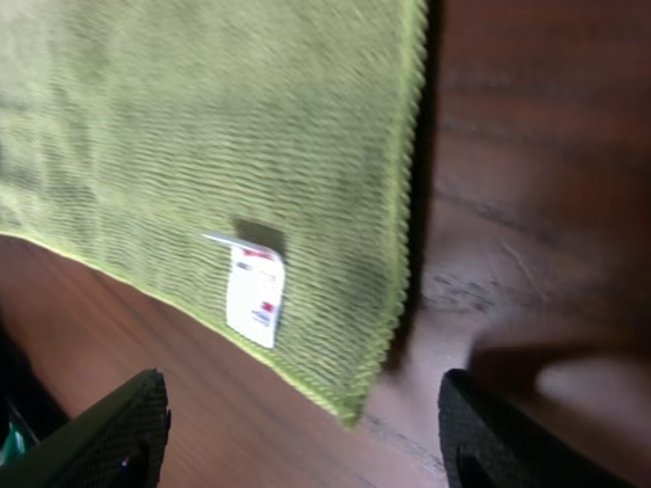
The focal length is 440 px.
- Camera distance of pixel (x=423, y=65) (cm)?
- About 8.9 cm from the camera.
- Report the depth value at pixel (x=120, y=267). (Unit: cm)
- About 18.2 cm from the camera.
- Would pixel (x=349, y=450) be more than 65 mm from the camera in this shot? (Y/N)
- Y.
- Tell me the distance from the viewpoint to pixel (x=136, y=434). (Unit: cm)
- The camera is 7.6 cm from pixel (x=136, y=434).
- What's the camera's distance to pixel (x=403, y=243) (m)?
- About 0.099 m from the camera.
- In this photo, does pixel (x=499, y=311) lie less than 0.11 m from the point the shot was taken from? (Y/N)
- Y.
